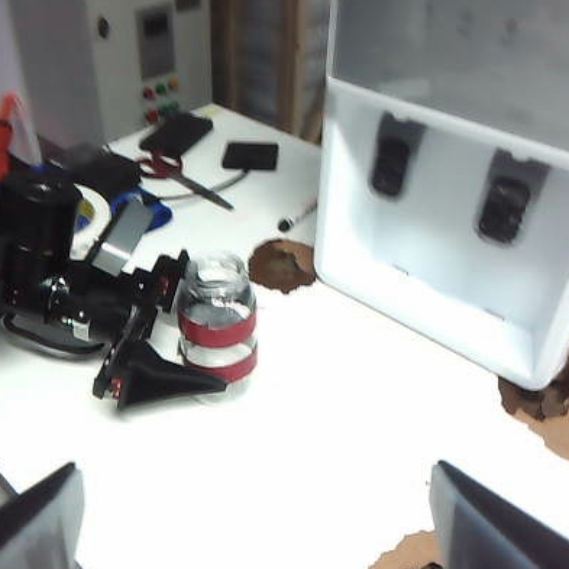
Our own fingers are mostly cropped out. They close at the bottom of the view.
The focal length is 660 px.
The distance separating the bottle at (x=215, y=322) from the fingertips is 41.2 centimeters.
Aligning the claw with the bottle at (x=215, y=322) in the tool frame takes 2.1 centimeters left and 19.4 centimeters down.
